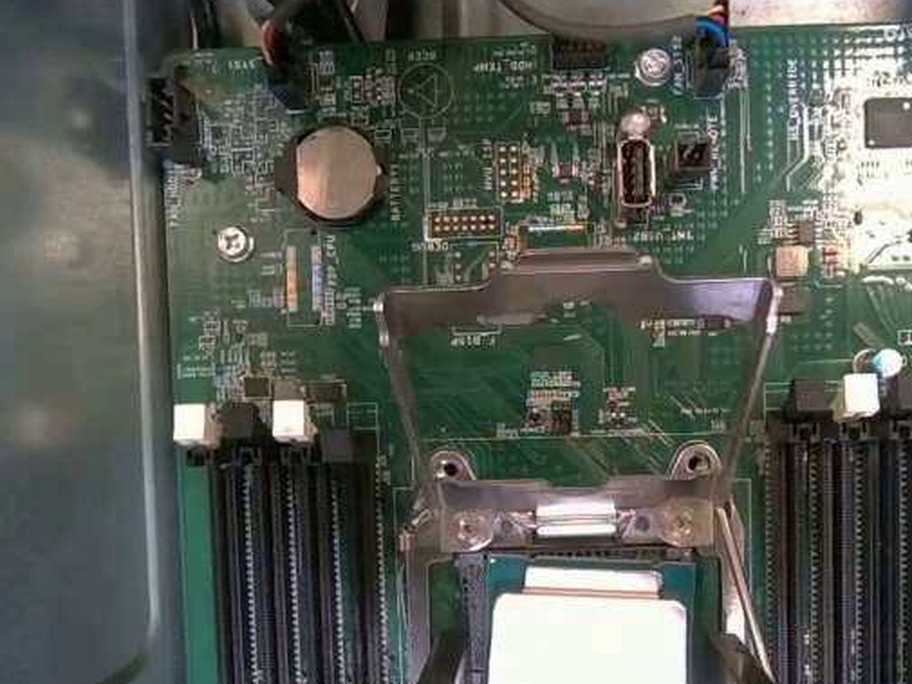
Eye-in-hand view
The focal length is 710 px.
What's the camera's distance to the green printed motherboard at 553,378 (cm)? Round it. 16
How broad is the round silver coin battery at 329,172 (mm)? 24
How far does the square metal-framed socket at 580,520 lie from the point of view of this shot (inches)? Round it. 6
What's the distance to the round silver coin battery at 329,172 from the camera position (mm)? 156
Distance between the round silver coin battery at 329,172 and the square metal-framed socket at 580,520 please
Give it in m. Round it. 0.09
